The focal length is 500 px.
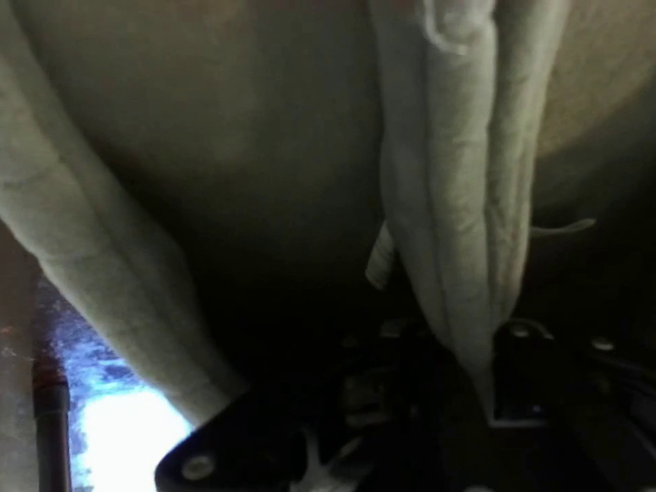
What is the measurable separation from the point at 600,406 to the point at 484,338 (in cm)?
3.1

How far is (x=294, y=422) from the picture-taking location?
0.311 ft

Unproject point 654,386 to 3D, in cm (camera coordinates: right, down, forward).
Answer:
(6.9, 3.0, 10.2)

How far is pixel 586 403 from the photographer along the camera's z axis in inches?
3.52

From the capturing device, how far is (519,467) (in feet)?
0.266

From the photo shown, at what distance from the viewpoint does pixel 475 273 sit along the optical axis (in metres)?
0.110

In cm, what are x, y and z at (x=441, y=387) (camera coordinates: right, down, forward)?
(2.2, 2.8, 9.6)

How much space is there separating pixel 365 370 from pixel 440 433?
0.031 m

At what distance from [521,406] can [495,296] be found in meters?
0.026

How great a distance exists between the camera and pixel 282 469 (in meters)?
0.086

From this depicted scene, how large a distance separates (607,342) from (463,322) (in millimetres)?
36

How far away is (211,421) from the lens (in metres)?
0.095

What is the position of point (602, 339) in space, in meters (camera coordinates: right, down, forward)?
(0.067, 0.023, 0.118)

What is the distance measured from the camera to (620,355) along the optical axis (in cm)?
11.2

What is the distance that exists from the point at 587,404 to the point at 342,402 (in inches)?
1.93

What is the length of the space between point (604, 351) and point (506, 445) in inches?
1.82

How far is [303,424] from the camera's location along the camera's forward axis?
9.6cm

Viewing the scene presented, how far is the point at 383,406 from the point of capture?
4.73 inches
